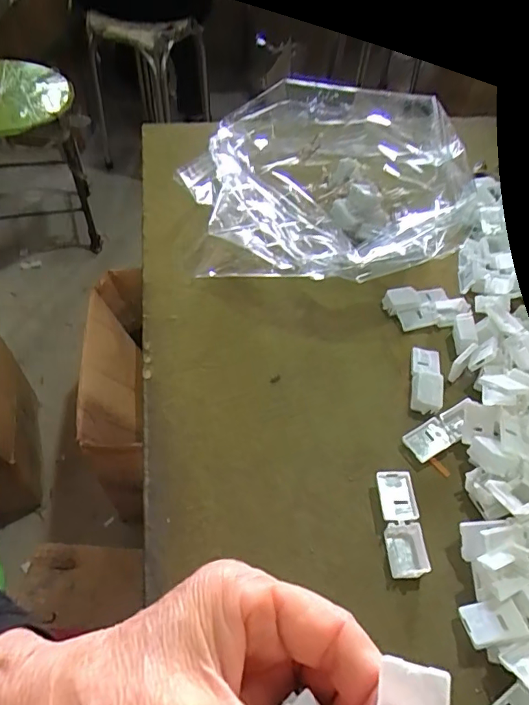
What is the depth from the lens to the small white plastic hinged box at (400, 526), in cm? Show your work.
Edge pixels: (388, 471), (413, 579)
Real size across the view ~ 6.2 cm
Apparent size = sqrt((413 - 388)**2 + (579 - 471)**2) = 111 px
Focal length ~ 480 px
Depth = focal length * real size / apparent size = 480 * 6.2 / 111 = 26.8 cm
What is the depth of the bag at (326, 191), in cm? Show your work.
Edge pixels: (176, 178), (473, 178)
Real size across the view ~ 25.0 cm
Apparent size = 473 - 176 = 297 px
Depth = focal length * real size / apparent size = 480 * 25.0 / 297 = 40.4 cm
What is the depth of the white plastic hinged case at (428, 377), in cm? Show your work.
Edge pixels: (426, 349), (425, 415)
Real size across the view ~ 4.6 cm
Apparent size = sqrt((426 - 425)**2 + (415 - 349)**2) = 66 px
Depth = focal length * real size / apparent size = 480 * 4.6 / 66 = 33.5 cm
